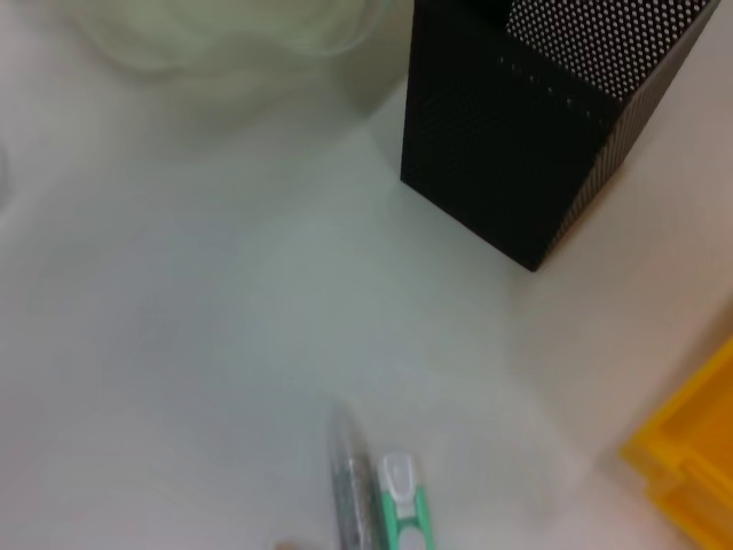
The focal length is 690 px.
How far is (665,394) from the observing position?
0.266m

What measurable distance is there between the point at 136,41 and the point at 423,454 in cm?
23.8

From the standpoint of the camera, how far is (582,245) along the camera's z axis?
29.2 centimetres

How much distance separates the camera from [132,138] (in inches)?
12.31

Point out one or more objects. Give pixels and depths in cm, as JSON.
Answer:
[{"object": "glue stick", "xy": [349, 487], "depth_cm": 24.6}, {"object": "pen holder", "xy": [515, 127], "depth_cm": 22.8}, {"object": "knife", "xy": [401, 504], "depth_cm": 23.9}]

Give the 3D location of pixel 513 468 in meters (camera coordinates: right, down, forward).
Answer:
(0.050, 0.069, 0.252)

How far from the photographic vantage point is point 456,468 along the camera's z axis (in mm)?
252

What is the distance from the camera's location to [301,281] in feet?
0.930

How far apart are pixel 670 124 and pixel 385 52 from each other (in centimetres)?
13.6

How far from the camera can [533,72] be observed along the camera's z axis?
20.5 cm

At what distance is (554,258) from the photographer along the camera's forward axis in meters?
0.289

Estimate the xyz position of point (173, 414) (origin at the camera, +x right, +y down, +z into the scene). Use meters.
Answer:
(-0.075, 0.051, 0.260)

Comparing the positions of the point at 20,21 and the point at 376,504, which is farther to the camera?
the point at 20,21

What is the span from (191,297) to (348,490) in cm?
9.9

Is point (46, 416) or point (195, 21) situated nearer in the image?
point (46, 416)

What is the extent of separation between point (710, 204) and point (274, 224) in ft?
0.615

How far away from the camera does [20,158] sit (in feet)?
1.007
